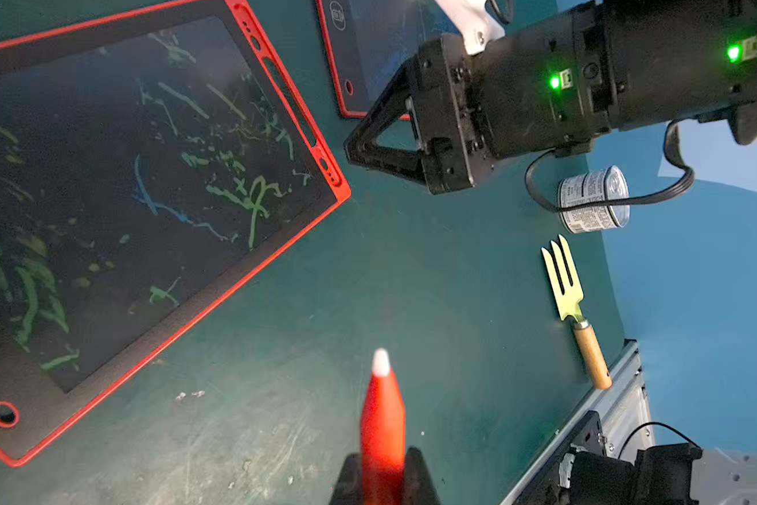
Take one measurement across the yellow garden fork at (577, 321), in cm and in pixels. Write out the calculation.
Physical size: about 18.6 cm
Opposite edges: (552, 241), (598, 388)
Size in pixels = sqrt((598 - 552)^2 + (388 - 241)^2) = 154 px
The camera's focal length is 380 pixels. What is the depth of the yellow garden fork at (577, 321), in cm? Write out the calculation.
Depth = focal length * physical size / size in pixels = 380 * 18.6 / 154 = 45.9 cm
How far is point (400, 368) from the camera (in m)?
0.296
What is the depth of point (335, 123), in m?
0.282
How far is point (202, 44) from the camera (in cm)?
22.4
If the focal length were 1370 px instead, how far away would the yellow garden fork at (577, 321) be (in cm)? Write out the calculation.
Depth = focal length * physical size / size in pixels = 1370 * 18.6 / 154 = 165.5 cm
